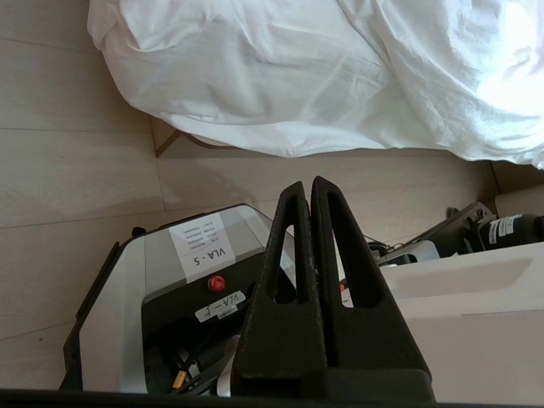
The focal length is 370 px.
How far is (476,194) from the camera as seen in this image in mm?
1900

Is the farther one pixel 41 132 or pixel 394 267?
pixel 41 132

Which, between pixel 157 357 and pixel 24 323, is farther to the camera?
pixel 24 323

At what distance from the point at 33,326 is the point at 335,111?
69.6cm

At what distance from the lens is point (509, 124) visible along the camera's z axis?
809mm

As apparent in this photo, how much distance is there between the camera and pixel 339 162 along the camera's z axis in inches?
51.67

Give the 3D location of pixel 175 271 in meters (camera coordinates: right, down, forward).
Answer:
(-0.155, 0.108, 0.597)

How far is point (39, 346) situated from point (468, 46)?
3.010 feet

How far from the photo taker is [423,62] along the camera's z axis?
57.0cm

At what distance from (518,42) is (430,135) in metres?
0.30

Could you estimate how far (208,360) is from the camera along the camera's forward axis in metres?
0.62

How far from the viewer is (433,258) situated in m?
0.49

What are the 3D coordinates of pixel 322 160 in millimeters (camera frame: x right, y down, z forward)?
(171, -149, 1258)

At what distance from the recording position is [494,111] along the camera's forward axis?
72.3 cm

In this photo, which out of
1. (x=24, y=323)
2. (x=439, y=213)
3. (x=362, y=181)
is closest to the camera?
(x=24, y=323)

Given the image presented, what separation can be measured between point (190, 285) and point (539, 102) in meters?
0.88

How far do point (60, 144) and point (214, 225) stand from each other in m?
0.40

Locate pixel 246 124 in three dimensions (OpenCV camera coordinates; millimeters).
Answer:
(-45, -138, 647)

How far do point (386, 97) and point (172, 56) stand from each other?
1.343 feet

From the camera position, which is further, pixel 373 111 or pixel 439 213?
pixel 439 213

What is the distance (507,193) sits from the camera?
1830mm

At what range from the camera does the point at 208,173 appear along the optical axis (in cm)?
98.3

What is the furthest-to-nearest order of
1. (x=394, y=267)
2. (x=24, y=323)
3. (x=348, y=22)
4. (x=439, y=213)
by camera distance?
(x=439, y=213)
(x=24, y=323)
(x=348, y=22)
(x=394, y=267)
